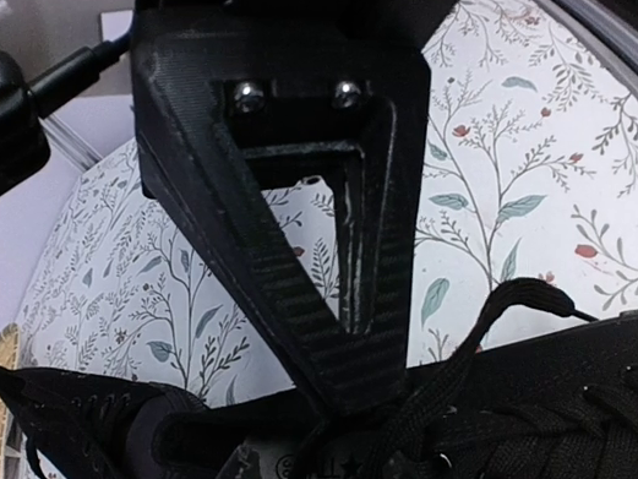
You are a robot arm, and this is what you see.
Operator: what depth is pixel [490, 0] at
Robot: 33.1 centimeters
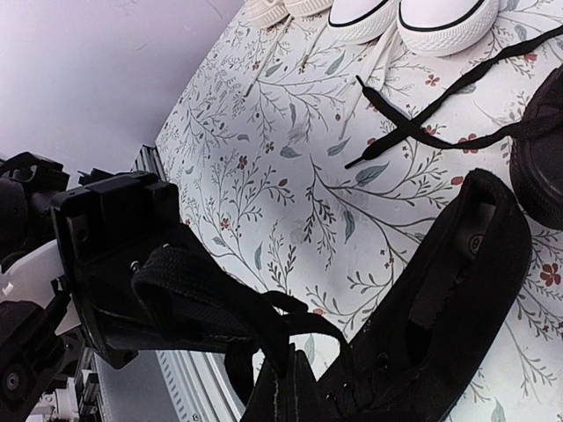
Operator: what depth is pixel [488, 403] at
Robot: 12.6 centimeters
